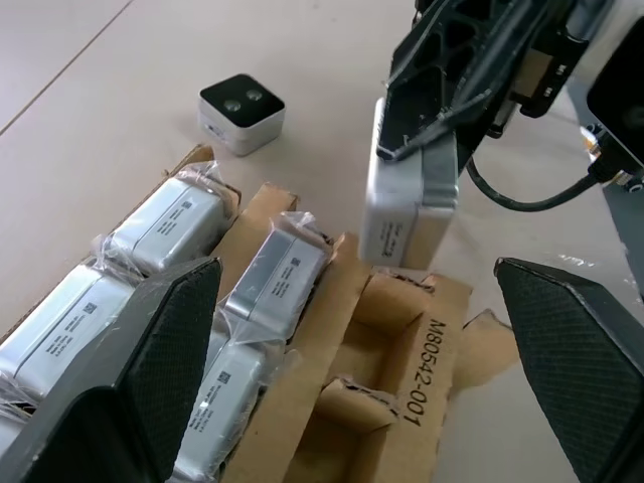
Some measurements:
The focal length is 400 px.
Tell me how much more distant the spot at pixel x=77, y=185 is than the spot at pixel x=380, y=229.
9.7 cm
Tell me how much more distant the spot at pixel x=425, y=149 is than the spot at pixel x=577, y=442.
2.1 cm
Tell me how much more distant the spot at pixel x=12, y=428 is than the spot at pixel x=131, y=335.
3.9 cm
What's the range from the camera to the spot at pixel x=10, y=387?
10.7 cm
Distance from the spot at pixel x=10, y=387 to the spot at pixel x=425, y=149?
12.6 cm
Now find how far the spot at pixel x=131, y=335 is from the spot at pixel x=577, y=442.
7.8 cm
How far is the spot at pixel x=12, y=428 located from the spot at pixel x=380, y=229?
10.8 cm
